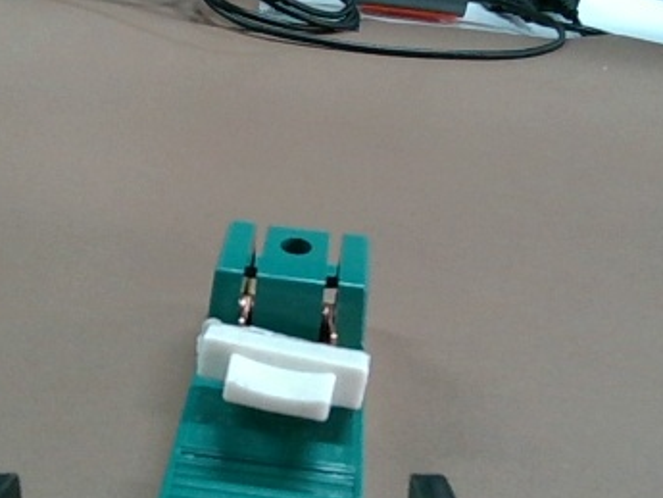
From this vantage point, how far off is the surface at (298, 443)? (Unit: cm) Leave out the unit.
16.9
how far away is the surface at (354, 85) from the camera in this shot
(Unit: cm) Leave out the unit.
46.4
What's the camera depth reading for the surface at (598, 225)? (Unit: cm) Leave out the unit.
34.1
